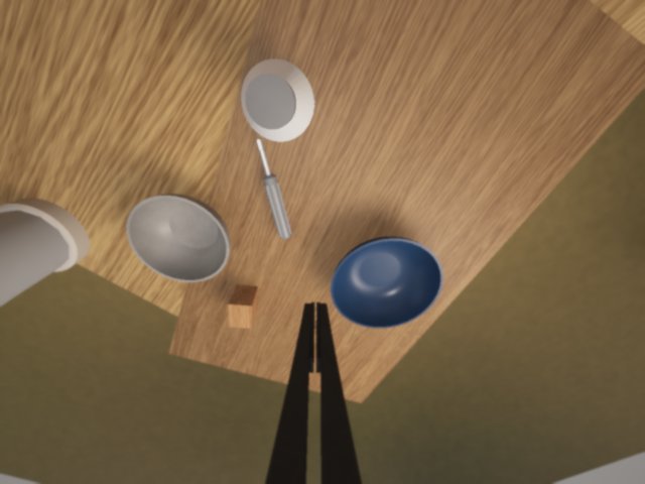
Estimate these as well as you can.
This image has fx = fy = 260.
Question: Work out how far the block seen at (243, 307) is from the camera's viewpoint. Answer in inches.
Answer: 12.8 in

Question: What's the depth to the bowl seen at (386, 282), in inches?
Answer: 14.0 in

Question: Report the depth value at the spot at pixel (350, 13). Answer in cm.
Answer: 22.1 cm

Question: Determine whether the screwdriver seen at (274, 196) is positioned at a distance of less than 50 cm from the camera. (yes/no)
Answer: yes

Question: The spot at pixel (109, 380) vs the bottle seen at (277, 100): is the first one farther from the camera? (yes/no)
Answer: yes

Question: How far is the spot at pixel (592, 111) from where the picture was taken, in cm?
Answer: 26.1 cm

